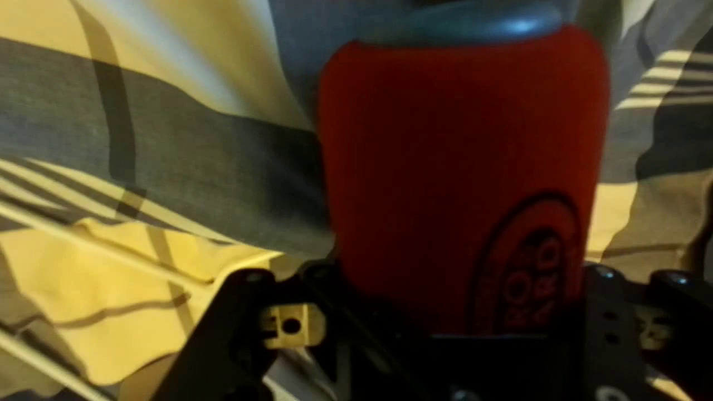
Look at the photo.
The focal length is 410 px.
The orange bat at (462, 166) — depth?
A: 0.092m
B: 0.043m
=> A
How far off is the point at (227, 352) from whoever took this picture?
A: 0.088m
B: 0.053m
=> A
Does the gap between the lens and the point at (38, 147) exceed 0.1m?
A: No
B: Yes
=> B
